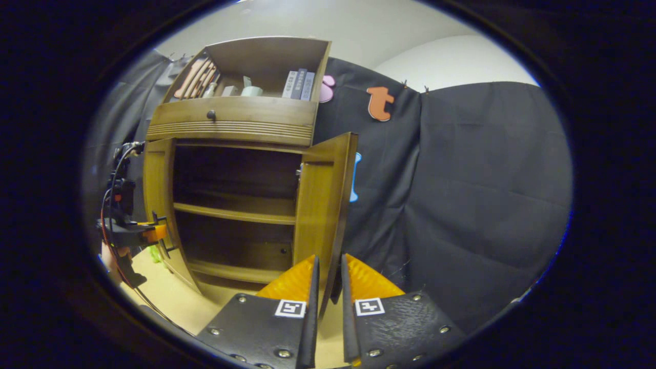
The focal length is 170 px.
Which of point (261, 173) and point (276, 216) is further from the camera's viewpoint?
point (261, 173)

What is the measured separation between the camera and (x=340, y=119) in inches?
31.43

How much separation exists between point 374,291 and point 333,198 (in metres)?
0.10

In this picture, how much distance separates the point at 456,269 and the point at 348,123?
39.87 inches

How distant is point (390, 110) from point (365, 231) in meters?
0.82

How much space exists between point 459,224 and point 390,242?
1.538 ft

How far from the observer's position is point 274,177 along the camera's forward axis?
670 millimetres

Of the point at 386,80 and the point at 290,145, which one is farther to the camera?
the point at 386,80

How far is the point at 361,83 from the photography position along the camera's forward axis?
0.80 metres

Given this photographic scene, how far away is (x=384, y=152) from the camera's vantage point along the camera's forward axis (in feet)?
2.77

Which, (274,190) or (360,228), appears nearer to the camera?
(274,190)

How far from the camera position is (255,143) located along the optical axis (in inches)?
13.89

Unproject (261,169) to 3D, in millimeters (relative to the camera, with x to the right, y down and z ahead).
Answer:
(-288, -89, 650)

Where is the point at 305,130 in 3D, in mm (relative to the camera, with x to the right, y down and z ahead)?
(-58, -160, 373)

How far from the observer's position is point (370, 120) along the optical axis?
82.0cm

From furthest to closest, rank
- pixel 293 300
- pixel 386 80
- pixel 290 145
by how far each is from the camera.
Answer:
pixel 386 80
pixel 290 145
pixel 293 300

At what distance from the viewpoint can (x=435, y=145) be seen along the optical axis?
29.16 inches

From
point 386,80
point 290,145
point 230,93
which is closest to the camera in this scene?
point 290,145

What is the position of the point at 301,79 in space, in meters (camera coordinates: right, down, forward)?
(-0.117, -0.517, 0.537)

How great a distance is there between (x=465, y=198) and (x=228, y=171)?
3.506 ft

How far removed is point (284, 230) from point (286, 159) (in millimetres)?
377

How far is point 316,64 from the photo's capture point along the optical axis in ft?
1.75

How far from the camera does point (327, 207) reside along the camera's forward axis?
0.18m
